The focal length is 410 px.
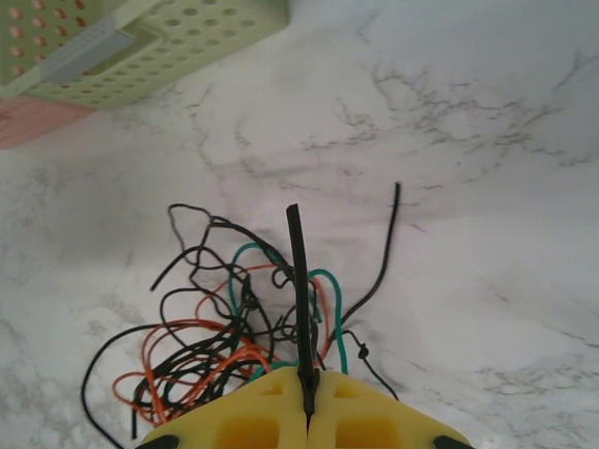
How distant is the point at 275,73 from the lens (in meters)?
0.26

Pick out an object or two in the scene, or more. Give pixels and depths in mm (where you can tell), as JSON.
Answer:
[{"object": "green basket", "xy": [141, 35], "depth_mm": 237}, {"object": "black cable", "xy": [298, 285]}]

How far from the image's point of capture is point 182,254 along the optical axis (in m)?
0.30

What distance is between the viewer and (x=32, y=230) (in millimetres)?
442

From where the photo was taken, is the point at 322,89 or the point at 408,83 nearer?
the point at 408,83

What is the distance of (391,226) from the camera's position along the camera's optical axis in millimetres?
214

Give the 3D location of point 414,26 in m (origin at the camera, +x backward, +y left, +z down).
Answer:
(-0.211, -0.059, -0.102)

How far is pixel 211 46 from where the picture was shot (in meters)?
0.26

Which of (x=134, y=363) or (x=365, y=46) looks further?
(x=134, y=363)

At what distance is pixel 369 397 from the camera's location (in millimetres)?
75

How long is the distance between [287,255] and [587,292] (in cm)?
15.3

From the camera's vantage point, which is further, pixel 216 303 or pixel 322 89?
pixel 216 303

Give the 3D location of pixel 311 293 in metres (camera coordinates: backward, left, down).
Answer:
(-0.239, -0.007, 0.041)

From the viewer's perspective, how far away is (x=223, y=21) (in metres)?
0.24

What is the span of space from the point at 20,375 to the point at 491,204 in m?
0.51

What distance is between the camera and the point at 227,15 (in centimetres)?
23.2

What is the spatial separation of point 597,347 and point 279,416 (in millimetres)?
157

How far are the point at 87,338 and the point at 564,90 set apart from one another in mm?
403
